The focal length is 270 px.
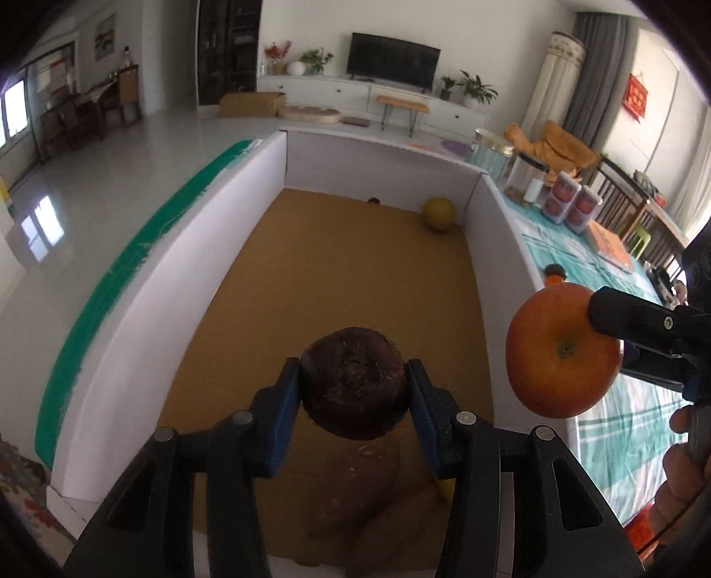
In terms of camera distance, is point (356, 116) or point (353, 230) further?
point (356, 116)

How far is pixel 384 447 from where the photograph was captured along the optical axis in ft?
0.536

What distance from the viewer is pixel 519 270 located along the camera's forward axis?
22.2cm

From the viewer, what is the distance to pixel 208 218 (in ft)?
0.678

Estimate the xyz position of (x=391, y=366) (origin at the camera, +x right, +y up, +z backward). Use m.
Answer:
(0.015, -0.028, -0.104)

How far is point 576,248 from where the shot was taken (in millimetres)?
465

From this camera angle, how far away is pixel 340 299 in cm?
27.5

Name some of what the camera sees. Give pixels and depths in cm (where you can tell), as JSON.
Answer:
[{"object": "brown cardboard floor", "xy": [338, 276], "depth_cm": 29.5}, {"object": "dark purple-brown round fruit", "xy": [354, 383], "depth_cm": 9.7}, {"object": "book", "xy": [609, 245]}, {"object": "yellow round fruit", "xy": [439, 214], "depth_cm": 35.1}]

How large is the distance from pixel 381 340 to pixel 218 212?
0.198 m

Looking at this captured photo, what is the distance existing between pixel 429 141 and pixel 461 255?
7.612 feet

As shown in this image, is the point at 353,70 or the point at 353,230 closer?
the point at 353,230

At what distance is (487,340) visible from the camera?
0.874 ft

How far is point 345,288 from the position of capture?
11.25 inches

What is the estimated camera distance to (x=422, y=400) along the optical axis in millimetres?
84

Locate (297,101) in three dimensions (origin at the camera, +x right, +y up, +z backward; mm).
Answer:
(-545, 1944, -2241)

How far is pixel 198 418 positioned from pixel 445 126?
2917mm

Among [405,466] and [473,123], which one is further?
[473,123]

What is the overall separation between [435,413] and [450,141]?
2918mm
